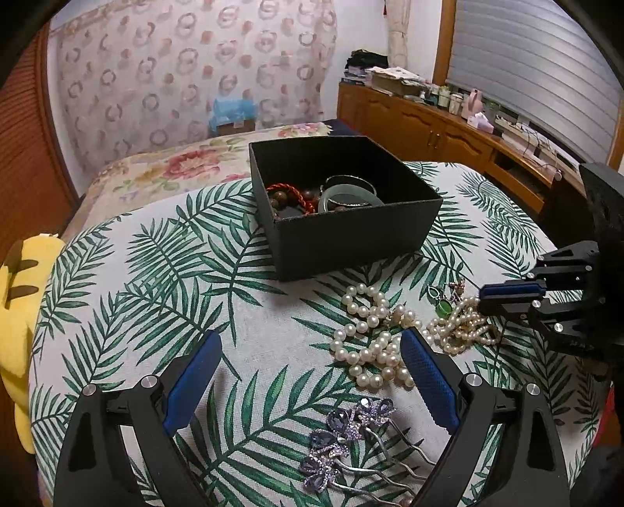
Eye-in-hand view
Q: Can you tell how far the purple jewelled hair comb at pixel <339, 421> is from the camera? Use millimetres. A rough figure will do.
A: 103
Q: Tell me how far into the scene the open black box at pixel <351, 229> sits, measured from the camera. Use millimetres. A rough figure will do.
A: 149
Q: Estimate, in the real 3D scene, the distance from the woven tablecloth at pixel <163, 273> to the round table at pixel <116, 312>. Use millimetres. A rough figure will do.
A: 54
